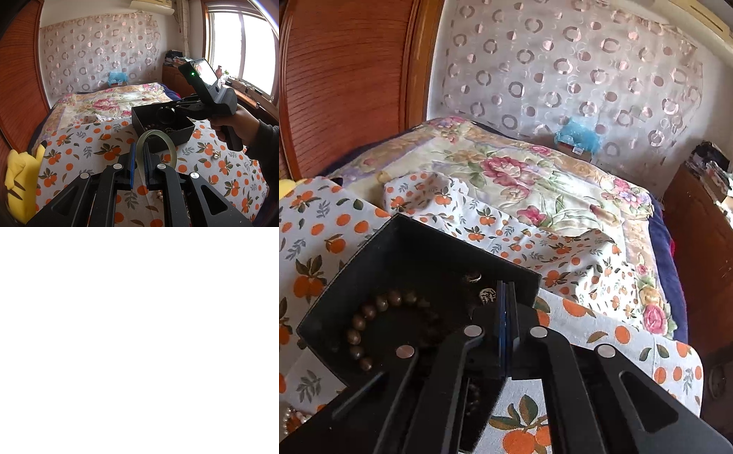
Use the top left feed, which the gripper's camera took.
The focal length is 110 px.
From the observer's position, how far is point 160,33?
164.4 centimetres

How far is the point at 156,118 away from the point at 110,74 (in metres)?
1.860

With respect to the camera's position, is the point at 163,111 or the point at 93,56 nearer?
the point at 163,111

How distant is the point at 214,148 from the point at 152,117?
0.212 m

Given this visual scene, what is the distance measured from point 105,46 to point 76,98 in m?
1.118

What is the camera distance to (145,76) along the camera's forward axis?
2.081 m

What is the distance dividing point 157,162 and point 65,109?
43.89 inches

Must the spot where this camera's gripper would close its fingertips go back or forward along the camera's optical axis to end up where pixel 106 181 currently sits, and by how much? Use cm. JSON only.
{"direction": "back", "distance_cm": 7.2}

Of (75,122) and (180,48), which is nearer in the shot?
(75,122)

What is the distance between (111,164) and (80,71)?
77.44 inches

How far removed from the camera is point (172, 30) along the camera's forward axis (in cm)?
164.1

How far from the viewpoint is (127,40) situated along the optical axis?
5.197 feet

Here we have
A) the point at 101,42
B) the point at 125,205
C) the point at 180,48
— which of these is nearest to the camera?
the point at 125,205

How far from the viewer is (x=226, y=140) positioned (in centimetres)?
17.4

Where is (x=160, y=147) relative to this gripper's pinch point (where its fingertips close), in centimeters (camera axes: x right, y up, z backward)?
(4.9, -3.1, -10.4)

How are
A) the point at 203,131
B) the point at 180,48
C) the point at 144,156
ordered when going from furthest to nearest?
1. the point at 180,48
2. the point at 203,131
3. the point at 144,156

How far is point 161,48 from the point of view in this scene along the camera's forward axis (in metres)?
1.852

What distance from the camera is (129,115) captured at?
0.871 meters

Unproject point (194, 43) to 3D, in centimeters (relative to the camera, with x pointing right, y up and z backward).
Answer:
(107.9, 147.3, -150.3)

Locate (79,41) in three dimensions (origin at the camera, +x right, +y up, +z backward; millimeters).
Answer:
(-1049, 1349, -1279)

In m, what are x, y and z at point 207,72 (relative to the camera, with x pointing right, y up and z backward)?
(0.131, 0.088, -0.160)

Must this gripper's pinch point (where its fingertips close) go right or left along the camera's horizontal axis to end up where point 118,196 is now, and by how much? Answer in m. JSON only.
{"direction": "left", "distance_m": 0.038}

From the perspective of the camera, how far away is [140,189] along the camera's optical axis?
171 millimetres

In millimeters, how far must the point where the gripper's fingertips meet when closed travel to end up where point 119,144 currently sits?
143

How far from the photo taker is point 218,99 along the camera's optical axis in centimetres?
14.4

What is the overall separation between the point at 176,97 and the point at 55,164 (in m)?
1.269

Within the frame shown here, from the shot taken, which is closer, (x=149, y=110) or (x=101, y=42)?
(x=149, y=110)
